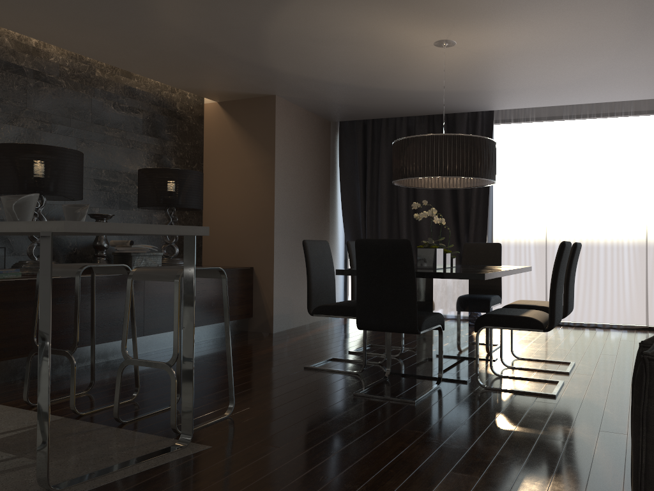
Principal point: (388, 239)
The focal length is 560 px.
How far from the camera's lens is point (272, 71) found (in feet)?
16.8

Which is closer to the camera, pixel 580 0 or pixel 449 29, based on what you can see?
pixel 580 0

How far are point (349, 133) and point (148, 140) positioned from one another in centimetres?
263

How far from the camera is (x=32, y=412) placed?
304 cm

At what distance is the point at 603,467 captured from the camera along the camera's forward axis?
92.8 inches

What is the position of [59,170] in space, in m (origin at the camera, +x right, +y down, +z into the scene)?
(-2.39, -0.51, 4.09)

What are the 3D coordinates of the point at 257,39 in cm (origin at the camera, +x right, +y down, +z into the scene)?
(-101, -154, 432)

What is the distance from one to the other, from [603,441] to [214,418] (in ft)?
6.42

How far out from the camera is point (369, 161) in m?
7.20

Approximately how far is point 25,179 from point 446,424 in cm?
334

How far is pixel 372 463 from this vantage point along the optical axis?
2377 mm

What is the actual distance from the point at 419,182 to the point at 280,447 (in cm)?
241

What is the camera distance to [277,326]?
5956 millimetres

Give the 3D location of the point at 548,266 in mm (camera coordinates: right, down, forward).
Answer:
(1901, 322, 6697)

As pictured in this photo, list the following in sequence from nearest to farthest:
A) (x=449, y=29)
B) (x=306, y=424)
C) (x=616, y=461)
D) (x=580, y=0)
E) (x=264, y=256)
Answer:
1. (x=616, y=461)
2. (x=306, y=424)
3. (x=580, y=0)
4. (x=449, y=29)
5. (x=264, y=256)

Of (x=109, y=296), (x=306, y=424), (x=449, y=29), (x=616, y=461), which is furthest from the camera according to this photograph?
(x=109, y=296)

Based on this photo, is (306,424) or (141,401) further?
(141,401)

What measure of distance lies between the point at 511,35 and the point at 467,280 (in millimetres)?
1950

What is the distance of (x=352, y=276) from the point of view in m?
4.85

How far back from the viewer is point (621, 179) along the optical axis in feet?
21.2

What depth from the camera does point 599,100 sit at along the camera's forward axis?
6.01 meters

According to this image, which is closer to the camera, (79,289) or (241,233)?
(79,289)

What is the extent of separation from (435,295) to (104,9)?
117 inches
